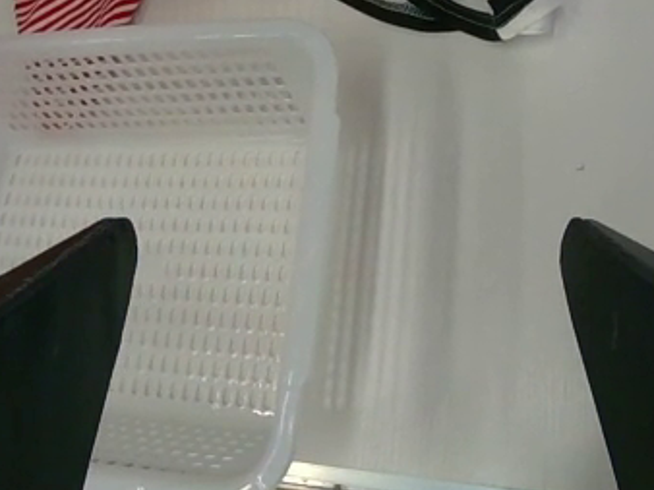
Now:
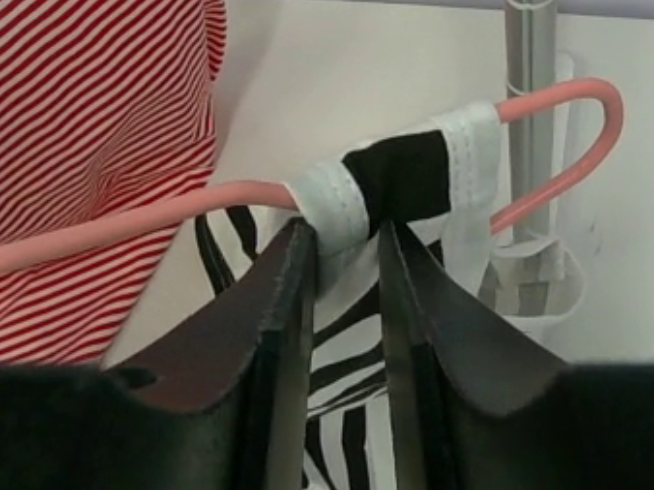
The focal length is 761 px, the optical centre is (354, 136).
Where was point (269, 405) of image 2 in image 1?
on the gripper
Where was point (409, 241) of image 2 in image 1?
on the gripper
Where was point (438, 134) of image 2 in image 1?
out of view
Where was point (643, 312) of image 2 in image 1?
out of view
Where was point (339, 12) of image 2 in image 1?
out of view
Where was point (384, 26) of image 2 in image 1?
out of view
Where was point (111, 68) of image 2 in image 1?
out of view
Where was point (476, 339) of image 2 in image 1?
on the gripper
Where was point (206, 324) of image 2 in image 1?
on the gripper
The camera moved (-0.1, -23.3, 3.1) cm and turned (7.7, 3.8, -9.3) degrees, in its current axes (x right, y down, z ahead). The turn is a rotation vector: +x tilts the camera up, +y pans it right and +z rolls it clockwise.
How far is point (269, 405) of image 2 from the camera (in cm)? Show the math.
Same point in image 1: it moves with the camera, so can't triangulate
Depth by eye ≈ 7.8 cm
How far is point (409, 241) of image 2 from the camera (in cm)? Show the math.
Same point in image 1: it moves with the camera, so can't triangulate
Depth by eye ≈ 12.8 cm
